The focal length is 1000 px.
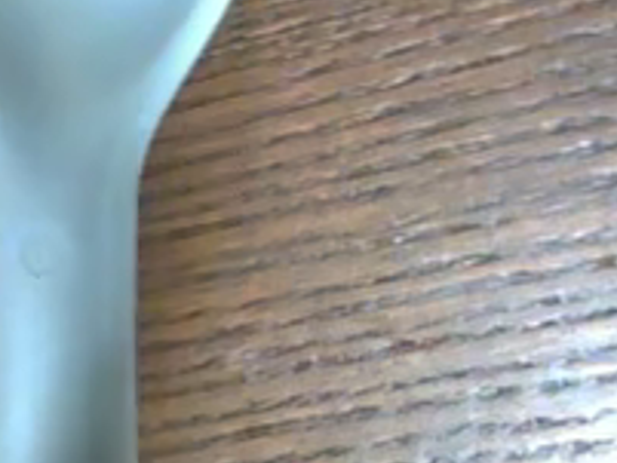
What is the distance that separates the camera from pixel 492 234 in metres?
0.09

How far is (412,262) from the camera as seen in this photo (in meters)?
0.09

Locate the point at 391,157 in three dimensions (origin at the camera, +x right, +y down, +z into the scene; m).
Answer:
(0.006, -0.006, 0.087)

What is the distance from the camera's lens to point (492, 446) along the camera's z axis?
95 millimetres

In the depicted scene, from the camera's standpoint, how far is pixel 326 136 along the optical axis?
0.09 m

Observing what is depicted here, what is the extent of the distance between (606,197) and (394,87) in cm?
1.9

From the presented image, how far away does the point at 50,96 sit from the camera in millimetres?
78

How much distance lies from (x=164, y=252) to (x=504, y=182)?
2.8cm

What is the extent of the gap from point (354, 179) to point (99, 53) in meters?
0.02

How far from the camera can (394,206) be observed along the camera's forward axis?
0.288ft

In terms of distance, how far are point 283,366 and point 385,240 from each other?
0.046 ft

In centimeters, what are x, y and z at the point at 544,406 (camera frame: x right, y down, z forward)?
(2.0, 1.5, 9.4)

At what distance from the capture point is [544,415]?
3.73 inches

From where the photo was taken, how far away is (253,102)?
8.4cm

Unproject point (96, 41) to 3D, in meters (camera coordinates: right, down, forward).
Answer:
(-0.016, -0.015, 0.078)

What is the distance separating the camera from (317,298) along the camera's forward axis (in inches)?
3.50

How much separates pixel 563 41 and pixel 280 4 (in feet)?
0.07
